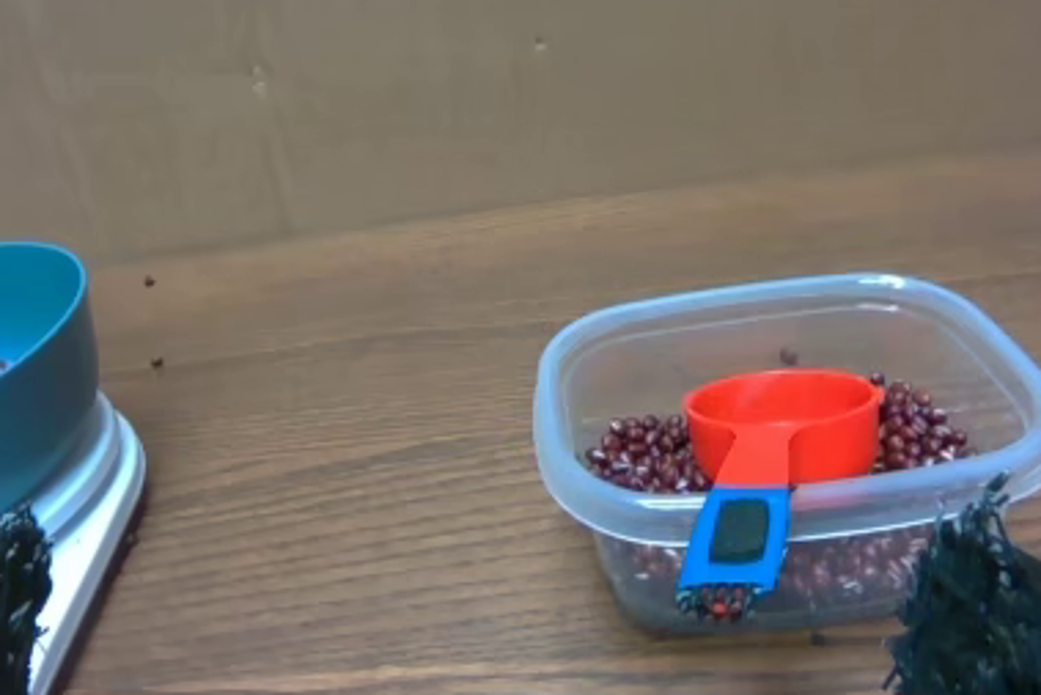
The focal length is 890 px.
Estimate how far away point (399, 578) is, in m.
0.335
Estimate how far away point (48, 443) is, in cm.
33.9
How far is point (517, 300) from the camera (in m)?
0.512
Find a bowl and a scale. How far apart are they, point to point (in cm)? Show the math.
Bowl: at (869, 322), depth ≈ 33.7 cm
Scale: at (89, 498), depth ≈ 36.0 cm
Difference in the image plane ≈ 31.5 cm
Depth difference = 36.0 − 33.7 = 2.3 cm
Total distance = √(difference in the image plane² + depth difference²) = √(31.5² + 2.3²) = 31.6 cm
